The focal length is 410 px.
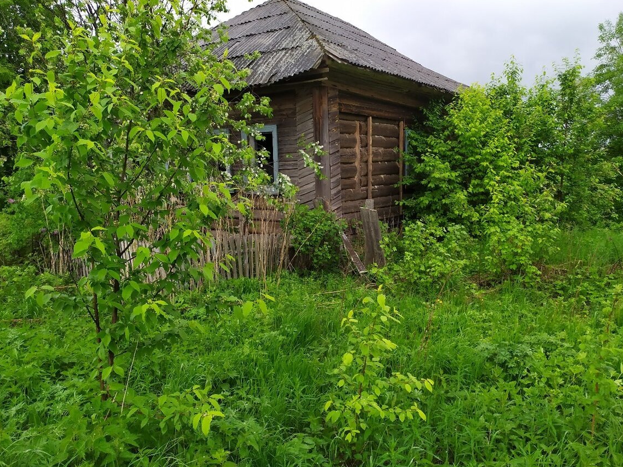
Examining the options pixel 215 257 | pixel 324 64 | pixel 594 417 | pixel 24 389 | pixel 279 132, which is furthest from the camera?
pixel 279 132

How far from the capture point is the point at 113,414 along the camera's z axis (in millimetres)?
2119

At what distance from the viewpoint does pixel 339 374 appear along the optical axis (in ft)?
8.60

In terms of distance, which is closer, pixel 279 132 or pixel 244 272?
pixel 244 272

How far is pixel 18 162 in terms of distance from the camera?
66.4 inches

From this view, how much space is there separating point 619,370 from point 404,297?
6.74 feet

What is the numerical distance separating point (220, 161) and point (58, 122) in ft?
12.5

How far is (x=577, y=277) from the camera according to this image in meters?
4.95

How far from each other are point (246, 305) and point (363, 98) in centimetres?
674

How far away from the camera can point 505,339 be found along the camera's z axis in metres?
3.44

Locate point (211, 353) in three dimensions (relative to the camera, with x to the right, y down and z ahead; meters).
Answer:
(-0.77, 0.92, 3.12)

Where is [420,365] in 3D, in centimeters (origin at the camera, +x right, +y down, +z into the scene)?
(80, 97, 299)

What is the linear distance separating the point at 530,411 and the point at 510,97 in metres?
9.10

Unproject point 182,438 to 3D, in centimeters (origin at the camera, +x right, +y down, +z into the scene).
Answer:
(-67, 106, 211)

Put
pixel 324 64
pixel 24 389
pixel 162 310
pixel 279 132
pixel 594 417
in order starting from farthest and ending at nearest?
pixel 279 132 > pixel 324 64 > pixel 24 389 > pixel 594 417 > pixel 162 310

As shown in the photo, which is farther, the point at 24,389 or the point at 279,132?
the point at 279,132

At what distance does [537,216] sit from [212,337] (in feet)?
17.5

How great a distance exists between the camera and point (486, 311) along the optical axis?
4.22 meters

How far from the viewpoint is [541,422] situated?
7.75 ft

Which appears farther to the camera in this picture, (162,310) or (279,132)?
(279,132)

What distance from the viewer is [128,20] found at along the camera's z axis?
83.9 inches

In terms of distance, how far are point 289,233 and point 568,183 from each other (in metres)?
7.35

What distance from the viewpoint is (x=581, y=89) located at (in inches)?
371
